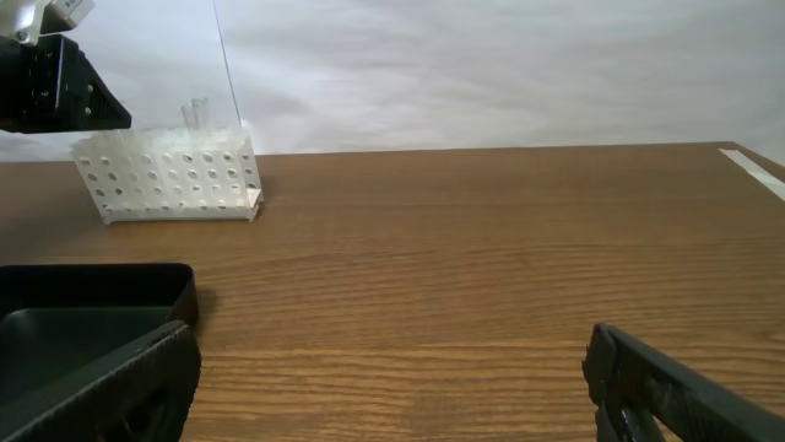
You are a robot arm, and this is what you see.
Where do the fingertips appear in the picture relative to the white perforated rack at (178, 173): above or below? Below
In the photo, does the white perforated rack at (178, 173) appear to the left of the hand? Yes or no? Yes
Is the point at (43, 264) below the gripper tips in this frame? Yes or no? No
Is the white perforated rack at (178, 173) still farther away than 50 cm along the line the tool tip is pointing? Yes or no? No
